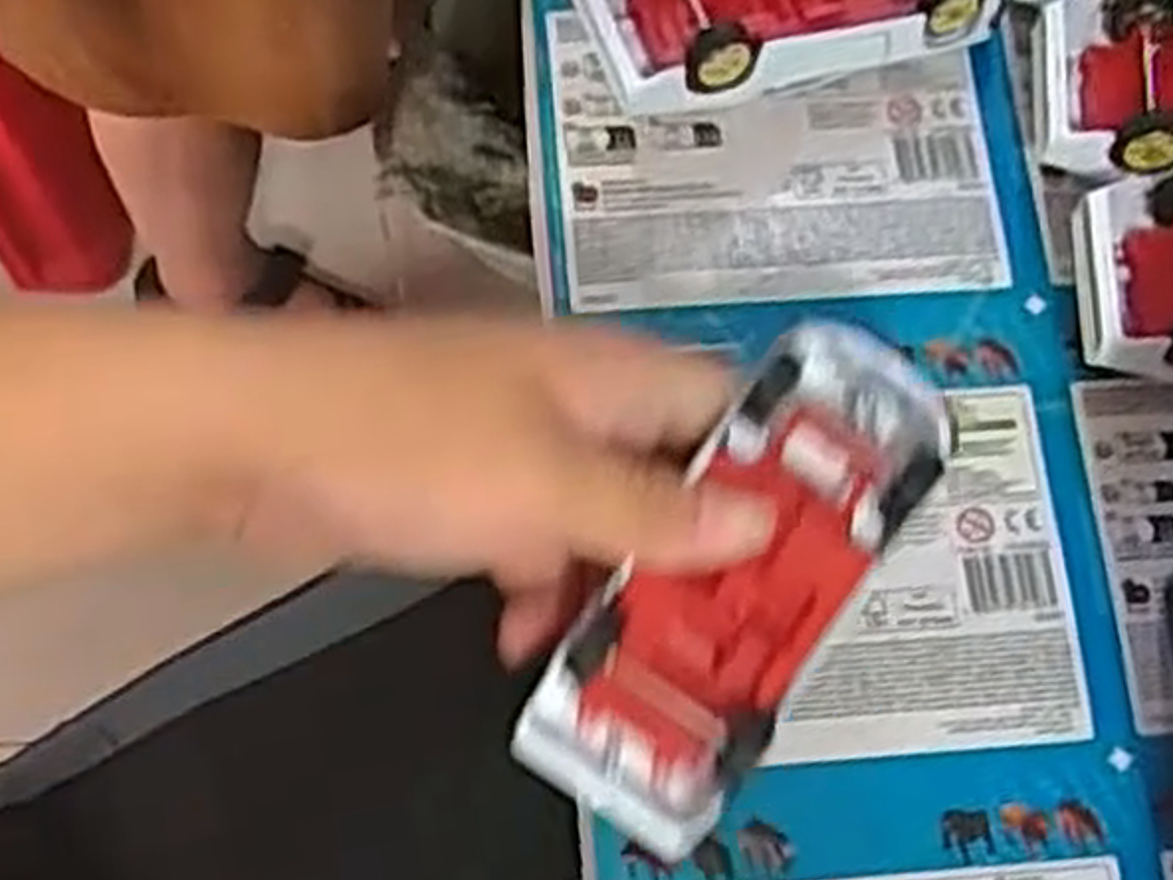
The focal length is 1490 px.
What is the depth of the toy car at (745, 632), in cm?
37.1
